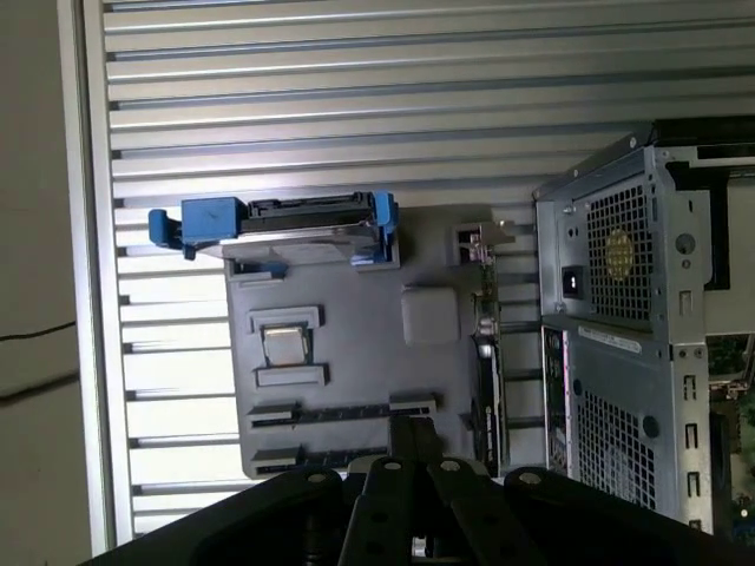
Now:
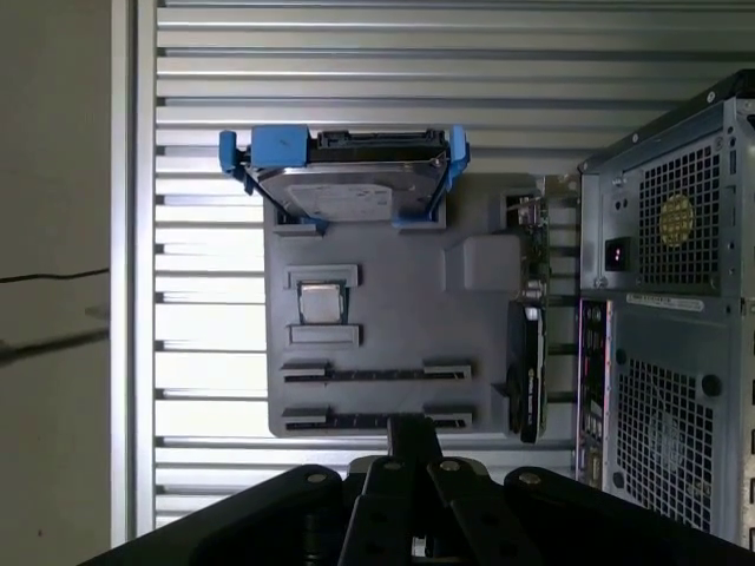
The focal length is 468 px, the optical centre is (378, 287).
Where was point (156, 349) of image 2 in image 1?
[127, 399]
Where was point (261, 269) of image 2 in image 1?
[225, 314]
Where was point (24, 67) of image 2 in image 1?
[2, 103]
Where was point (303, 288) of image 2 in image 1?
[266, 332]
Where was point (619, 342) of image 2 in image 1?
[575, 373]
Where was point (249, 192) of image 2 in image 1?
[191, 257]
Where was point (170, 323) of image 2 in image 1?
[140, 373]
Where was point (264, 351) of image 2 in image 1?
[234, 395]
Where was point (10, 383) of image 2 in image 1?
[7, 417]
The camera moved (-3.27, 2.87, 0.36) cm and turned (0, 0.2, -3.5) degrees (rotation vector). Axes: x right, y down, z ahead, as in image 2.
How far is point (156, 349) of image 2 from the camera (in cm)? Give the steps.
In image 1: (127, 399)
Lens distortion: small
Corrected for the turn = (127, 399) rotated by (0, -0.2, 3.5) degrees = (119, 384)
Parallax in x = 119 - 156 = -37 px
Pixels from centre = 119 - 378 = -259 px
Depth = (focal length * move right - pixels from centre * move ahead) / parallax = (468 * (-3.27) - (-259) * 0.36) / (-37) = (-1530.36 - (-93.24)) / (-37) = -1437.12 / (-37) = 38.8 cm
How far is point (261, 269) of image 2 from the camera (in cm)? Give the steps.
In image 1: (225, 314)
Lens distortion: small
Corrected for the turn = (225, 314) rotated by (0, -0.2, 3.5) degrees = (222, 305)
Parallax in x = 222 - 261 = -39 px
Pixels from centre = 222 - 378 = -156 px
Depth = (focal length * move right - pixels from centre * move ahead) / parallax = (468 * (-3.27) - (-156) * 0.36) / (-39) = (-1530.36 - (-56.16)) / (-39) = -1474.2 / (-39) = 37.8 cm
